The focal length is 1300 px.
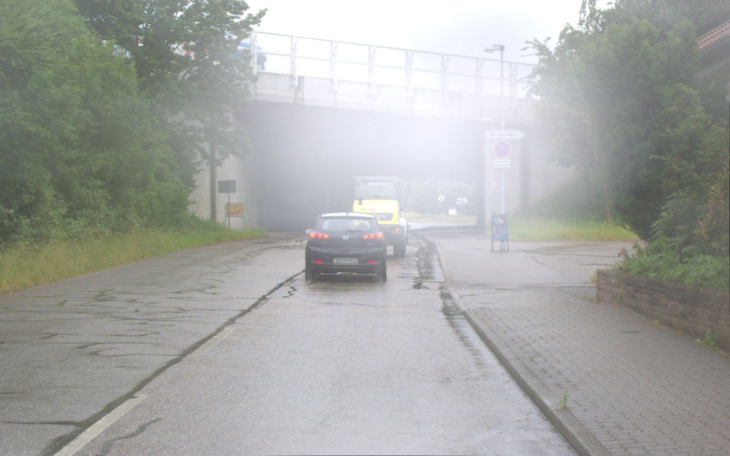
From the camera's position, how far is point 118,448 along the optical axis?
7.93 meters

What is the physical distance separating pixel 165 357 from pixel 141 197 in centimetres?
2954

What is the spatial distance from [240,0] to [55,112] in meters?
29.3

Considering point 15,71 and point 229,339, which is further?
point 15,71

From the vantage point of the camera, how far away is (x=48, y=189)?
33416 millimetres

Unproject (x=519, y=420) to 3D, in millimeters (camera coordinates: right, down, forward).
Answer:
(1154, 1434, 9564)

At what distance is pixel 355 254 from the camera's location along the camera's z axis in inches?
1045

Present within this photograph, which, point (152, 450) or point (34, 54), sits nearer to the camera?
point (152, 450)

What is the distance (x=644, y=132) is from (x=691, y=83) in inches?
46.6

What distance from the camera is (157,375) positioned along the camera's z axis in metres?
11.4

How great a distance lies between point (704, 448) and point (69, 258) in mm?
21366

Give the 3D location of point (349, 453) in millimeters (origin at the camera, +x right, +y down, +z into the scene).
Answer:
(-78, 1415, 8060)

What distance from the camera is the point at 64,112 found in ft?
101

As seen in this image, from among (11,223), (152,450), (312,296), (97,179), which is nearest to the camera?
(152,450)

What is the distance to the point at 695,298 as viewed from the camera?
14.1m

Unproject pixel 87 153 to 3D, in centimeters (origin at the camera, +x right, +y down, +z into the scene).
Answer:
(-839, -212, 3976)

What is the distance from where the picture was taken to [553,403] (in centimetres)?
980

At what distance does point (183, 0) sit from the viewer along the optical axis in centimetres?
5704

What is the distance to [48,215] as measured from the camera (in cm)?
3219

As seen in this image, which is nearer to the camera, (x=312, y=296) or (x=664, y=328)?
(x=664, y=328)

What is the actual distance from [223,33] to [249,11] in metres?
4.12

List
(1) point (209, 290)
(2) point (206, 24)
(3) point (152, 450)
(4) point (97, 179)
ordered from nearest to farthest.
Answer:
(3) point (152, 450) < (1) point (209, 290) < (4) point (97, 179) < (2) point (206, 24)

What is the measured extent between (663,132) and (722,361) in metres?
7.69
